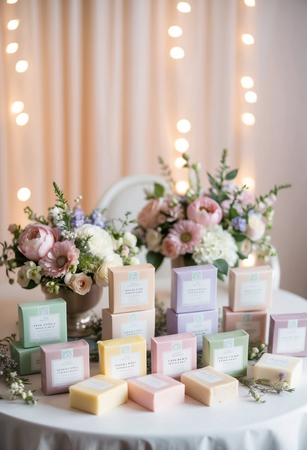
The stacked soap boxes at (x=193, y=302) appears at a camera distance of one hundred twenty-three centimetres.
Between the pastel soap box at (x=64, y=365) and the pink soap bar at (x=156, y=391), the distance is fifteen centimetres.
Measured from the camera, the pastel soap box at (x=64, y=365) is one hundred ten centimetres away.
The estimated depth of the sage green soap box at (x=42, y=322) from the camera is one hundred fifteen centimetres.
The z-distance from the camera to the pink soap bar at (x=156, y=391) is one hundred five centimetres.
